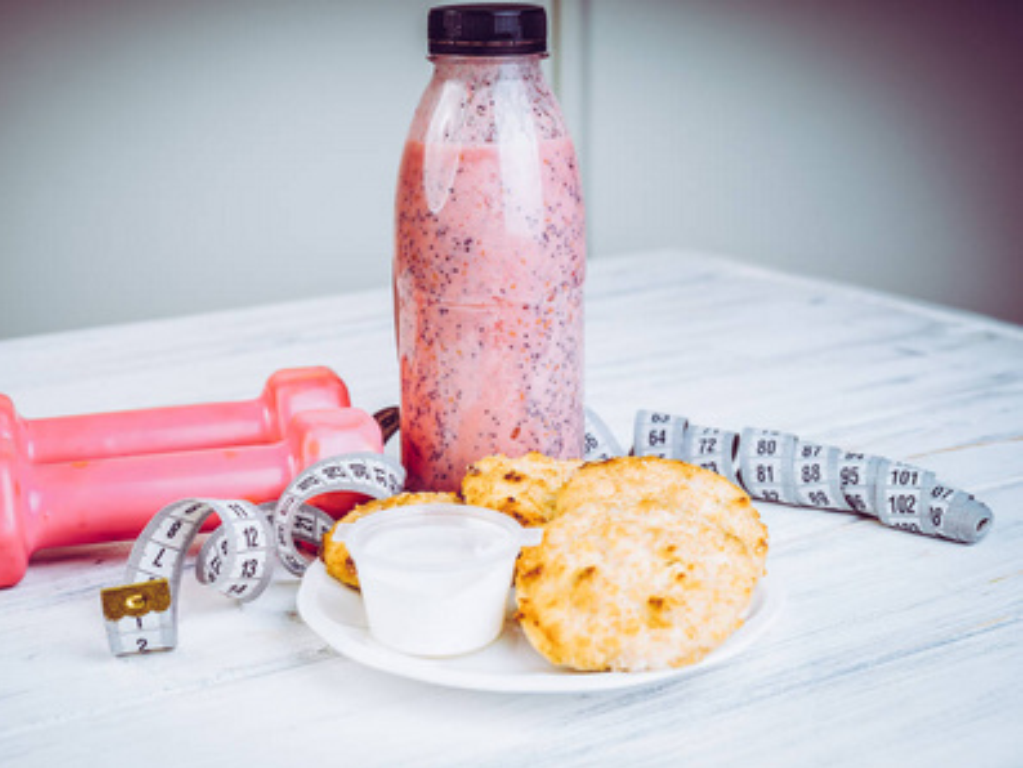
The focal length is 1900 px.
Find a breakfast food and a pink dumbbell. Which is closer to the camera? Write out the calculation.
Breakfast food: pixel (632, 588), depth ≈ 65.4 cm
Pink dumbbell: pixel (99, 490), depth ≈ 77.0 cm
Comparison: 65.4 < 77.0
Answer: breakfast food
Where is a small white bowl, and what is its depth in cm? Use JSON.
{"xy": [436, 576], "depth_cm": 65.9}
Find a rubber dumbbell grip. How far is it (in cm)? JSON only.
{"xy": [145, 488], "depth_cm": 77.5}
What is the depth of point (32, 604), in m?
0.75
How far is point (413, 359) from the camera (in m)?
0.81
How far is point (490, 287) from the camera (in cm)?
78.2
